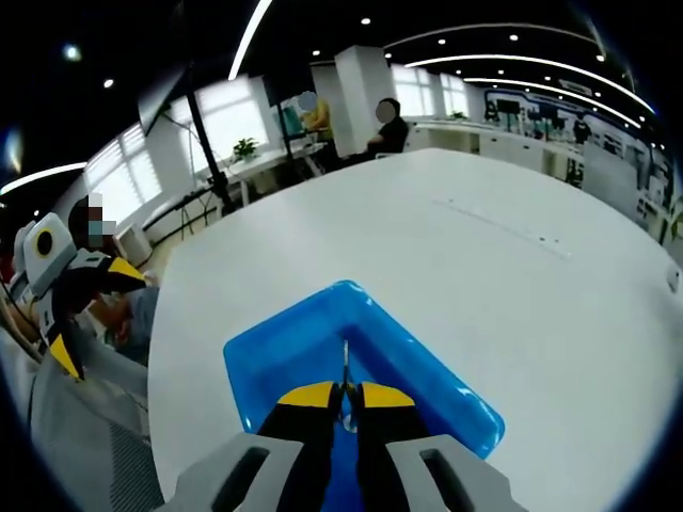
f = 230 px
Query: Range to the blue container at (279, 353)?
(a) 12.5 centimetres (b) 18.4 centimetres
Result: b
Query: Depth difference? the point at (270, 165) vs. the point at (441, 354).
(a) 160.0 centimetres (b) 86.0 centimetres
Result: a
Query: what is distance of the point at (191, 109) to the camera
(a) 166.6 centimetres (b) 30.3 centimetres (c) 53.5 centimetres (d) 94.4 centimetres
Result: c
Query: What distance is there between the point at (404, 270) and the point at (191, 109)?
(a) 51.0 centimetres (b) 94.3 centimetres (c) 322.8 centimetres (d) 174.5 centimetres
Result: b
